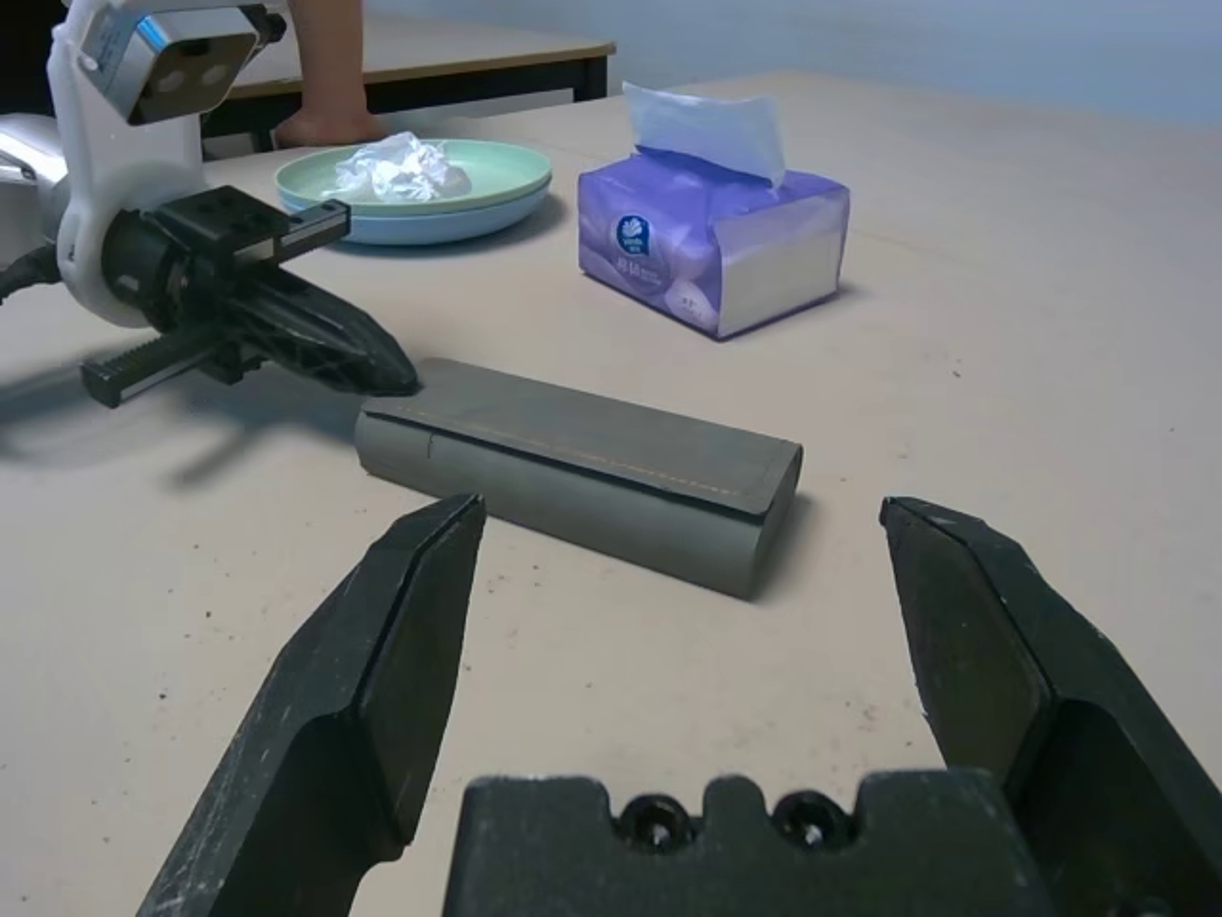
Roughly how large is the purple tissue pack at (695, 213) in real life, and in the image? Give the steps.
Physical size ≈ 14.6 cm
Endpoints: (578, 202), (846, 228)
Size in the image = √((846 − 578)² + (228 − 202)²) = 269 px
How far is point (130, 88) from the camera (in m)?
0.236
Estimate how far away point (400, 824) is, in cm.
8.5
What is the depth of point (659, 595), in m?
0.228
